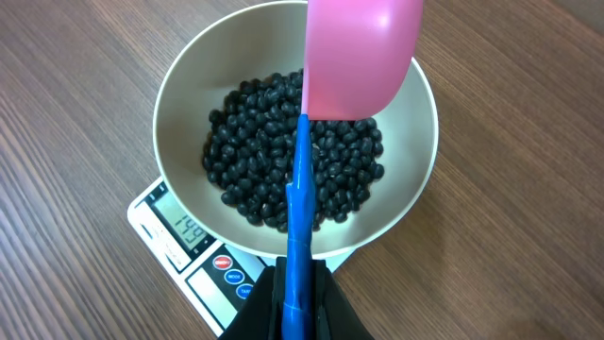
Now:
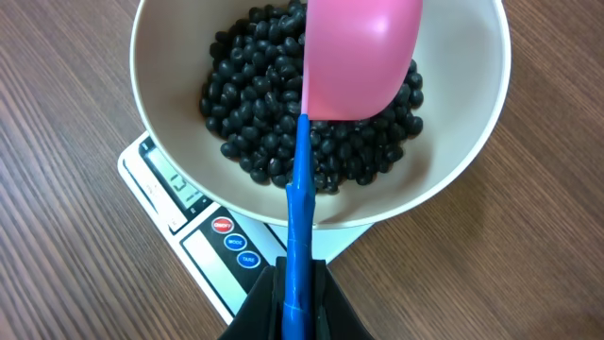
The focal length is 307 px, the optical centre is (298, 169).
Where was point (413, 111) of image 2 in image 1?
[376, 159]
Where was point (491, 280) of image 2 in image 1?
[454, 296]
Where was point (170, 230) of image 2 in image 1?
[176, 270]
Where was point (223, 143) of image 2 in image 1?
[222, 192]
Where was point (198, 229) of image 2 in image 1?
[201, 268]
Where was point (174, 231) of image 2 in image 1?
[179, 271]
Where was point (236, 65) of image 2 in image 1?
[232, 130]
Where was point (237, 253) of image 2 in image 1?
[236, 286]
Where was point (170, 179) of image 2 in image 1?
[175, 225]
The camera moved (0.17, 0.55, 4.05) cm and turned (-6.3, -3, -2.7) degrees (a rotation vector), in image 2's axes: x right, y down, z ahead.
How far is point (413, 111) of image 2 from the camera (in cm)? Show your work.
In image 1: (376, 159)
Lens distortion: small
With the camera's turn undone = (376, 159) rotated by (6.3, 3, 2.7) degrees = (395, 129)
Shift in x = 395 − 413 = -18 px
Pixels from centre = 395 − 298 = 97 px
Depth = (focal length × move right − pixels from centre × move ahead) / shift = (307 × 0.17 − 97 × 4.05) / (-18) = (52.19 − 392.85) / (-18) = -340.66 / (-18) = 18.9 cm
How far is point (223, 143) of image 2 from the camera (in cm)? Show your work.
In image 1: (222, 192)
Lens distortion: small
With the camera's turn undone = (222, 192) rotated by (6.3, 3, 2.7) degrees = (239, 155)
Shift in x = 239 − 223 = 16 px
Pixels from centre = 239 − 298 = -59 px
Depth = (focal length × move right − pixels from centre × move ahead) / shift = (307 × 0.17 − (-59) × 4.05) / 16 = (52.19 − (-238.95)) / 16 = 291.14 / 16 = 18.2 cm
